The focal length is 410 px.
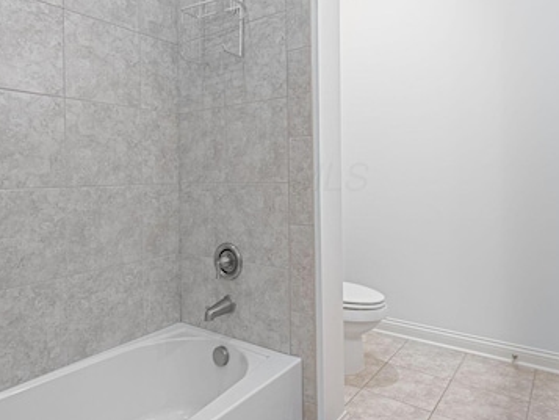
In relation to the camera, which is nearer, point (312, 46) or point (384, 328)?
point (312, 46)

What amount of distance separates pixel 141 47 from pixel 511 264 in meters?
2.14

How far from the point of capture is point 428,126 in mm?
2414

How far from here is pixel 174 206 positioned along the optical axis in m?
1.89

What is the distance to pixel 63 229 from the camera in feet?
4.80

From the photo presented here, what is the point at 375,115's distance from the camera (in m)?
2.60

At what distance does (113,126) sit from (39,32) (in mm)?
411

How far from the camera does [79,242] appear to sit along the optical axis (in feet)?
4.98

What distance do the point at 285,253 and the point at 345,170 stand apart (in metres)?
1.29

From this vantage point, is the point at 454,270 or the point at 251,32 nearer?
the point at 251,32

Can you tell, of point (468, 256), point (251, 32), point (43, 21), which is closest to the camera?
point (43, 21)

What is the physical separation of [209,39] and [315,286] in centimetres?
113

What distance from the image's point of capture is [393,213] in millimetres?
2606

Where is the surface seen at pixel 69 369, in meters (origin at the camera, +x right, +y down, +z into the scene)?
(-0.76, 0.57, 1.51)

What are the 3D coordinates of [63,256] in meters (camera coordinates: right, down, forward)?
(-0.78, 0.16, 1.47)

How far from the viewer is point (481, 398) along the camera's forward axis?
6.46ft

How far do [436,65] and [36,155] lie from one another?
2.11 meters

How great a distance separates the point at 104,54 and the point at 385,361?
2.09 meters

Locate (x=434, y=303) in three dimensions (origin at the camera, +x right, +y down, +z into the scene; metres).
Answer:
(0.92, 0.54, 2.53)

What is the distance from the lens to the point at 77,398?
1.51 metres

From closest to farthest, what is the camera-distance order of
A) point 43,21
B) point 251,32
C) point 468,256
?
point 43,21 → point 251,32 → point 468,256

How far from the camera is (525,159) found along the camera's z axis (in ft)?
7.05

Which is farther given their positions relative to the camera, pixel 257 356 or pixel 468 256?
pixel 468 256
